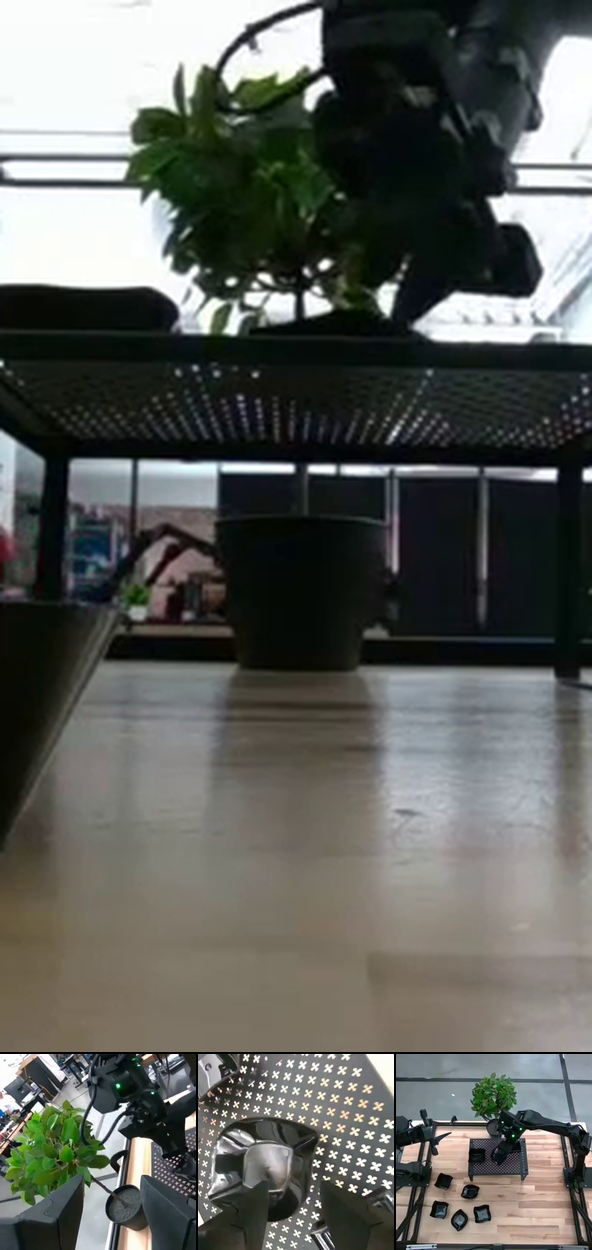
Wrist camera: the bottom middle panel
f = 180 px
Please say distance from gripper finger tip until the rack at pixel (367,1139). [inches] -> 3.0 in.
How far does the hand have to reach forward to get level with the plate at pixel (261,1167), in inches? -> 1.3 in.
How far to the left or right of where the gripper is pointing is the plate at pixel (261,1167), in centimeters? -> Left by 2.4 cm.
